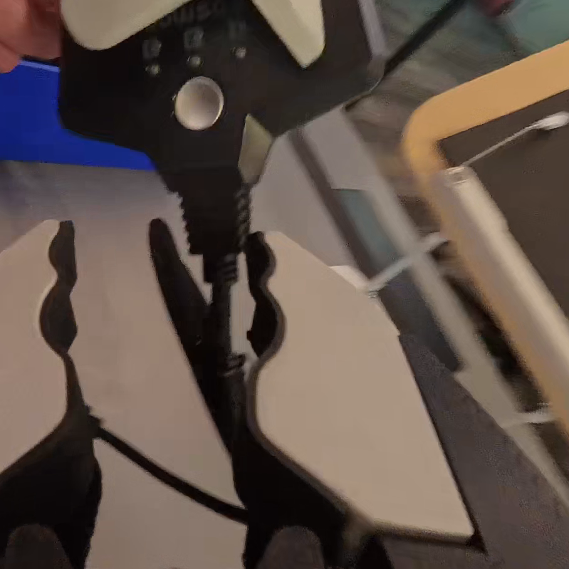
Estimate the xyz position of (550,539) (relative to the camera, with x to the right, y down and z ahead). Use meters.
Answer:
(0.030, 0.030, 0.071)

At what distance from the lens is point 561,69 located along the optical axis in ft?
1.442

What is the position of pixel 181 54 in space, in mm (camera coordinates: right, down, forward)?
(-30, -65, 137)

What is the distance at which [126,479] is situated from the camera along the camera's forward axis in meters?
0.297

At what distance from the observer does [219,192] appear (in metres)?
0.143

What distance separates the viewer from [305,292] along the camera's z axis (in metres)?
0.104

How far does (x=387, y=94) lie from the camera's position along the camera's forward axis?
328.6 centimetres

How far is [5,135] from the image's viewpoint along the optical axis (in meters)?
0.311

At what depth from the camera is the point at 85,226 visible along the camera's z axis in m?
0.363

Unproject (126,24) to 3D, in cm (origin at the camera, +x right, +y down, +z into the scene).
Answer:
(-4.3, -6.9, 12.5)

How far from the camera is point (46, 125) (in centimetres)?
31.9

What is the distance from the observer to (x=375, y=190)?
74.5 centimetres
